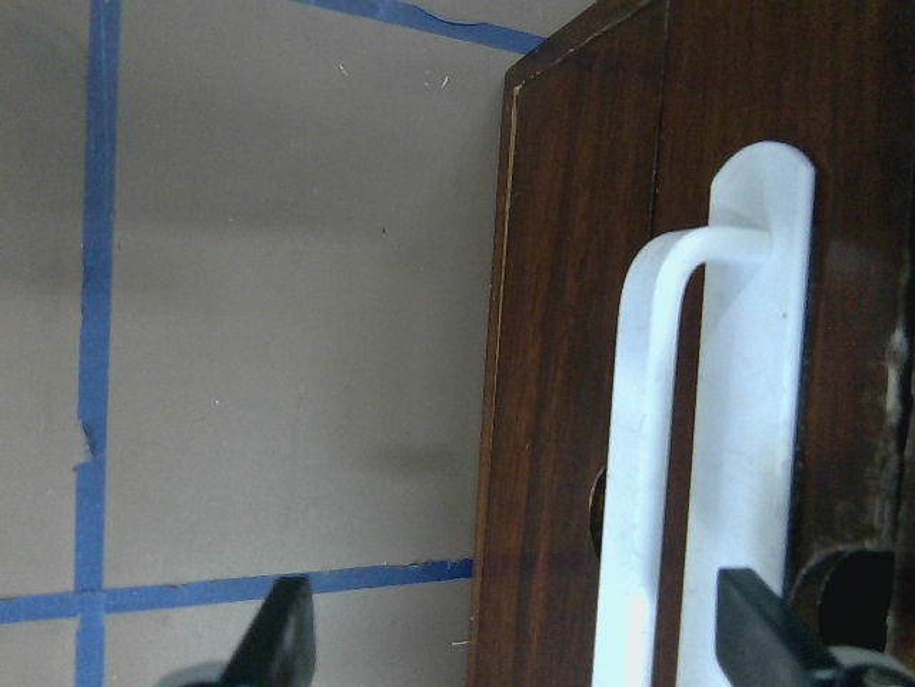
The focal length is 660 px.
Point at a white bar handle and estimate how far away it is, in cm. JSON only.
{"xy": [751, 249], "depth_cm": 14.6}
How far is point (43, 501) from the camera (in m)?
0.244
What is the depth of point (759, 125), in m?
0.160
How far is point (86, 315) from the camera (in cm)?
24.5
